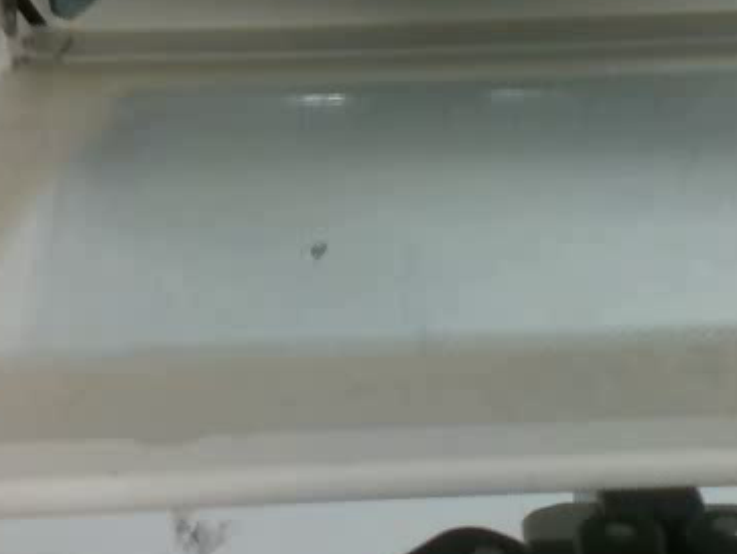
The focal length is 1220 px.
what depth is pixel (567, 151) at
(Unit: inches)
~16.4 inches
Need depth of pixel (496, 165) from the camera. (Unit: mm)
~414 millimetres
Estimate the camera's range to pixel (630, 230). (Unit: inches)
~16.1 inches
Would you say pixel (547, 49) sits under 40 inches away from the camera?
yep
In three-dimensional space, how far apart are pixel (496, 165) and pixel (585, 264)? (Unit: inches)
~1.8 inches
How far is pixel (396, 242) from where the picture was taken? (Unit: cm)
~40.9 centimetres
